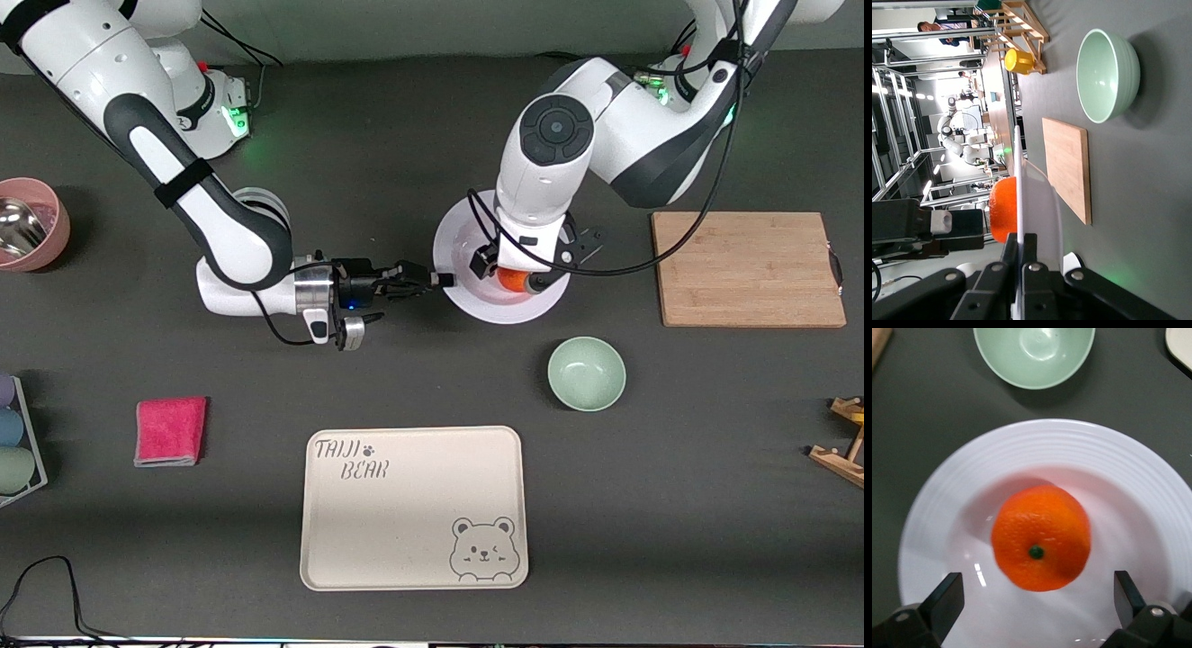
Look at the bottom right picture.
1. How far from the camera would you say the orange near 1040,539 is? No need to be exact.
It's about 163 mm away.
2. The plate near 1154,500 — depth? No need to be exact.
Close to 185 mm.
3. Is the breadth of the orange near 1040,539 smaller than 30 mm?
Nope.
